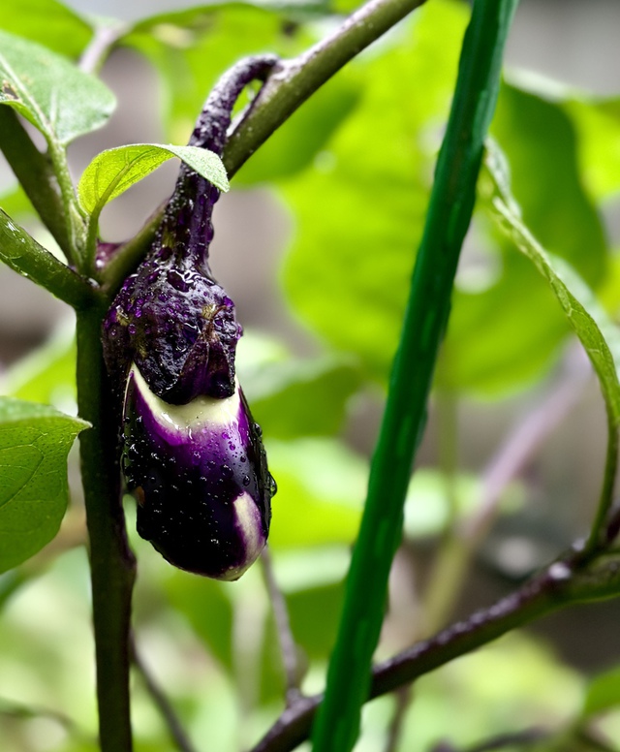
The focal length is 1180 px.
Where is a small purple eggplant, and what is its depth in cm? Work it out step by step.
Location: (188, 381)
Endpoints: (192, 571), (219, 82)
Size in the image = sqrt((219 - 192)^2 + (571 - 82)^2) = 490 px
True size ≈ 9.9 cm
Distance from the camera = focal length * true size / size in the image = 1180 * 9.9 / 490 = 23.8 cm
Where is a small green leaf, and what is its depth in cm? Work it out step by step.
Location: (138, 167)
Endpoints: (79, 180), (217, 157)
Size in the image = sqrt((217 - 79)^2 + (180 - 157)^2) = 140 px
True size ≈ 2.9 cm
Distance from the camera = focal length * true size / size in the image = 1180 * 2.9 / 140 = 24.4 cm
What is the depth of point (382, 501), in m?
0.277
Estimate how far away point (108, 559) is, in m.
0.270
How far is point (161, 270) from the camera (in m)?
0.245
